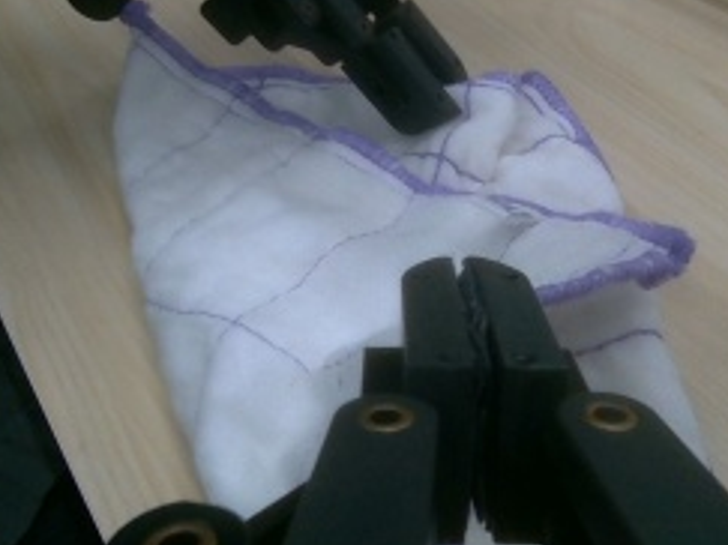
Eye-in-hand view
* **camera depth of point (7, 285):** 232 millimetres
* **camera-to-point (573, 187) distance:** 213 millimetres
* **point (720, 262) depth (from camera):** 200 millimetres
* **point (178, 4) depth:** 323 millimetres
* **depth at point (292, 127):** 245 millimetres
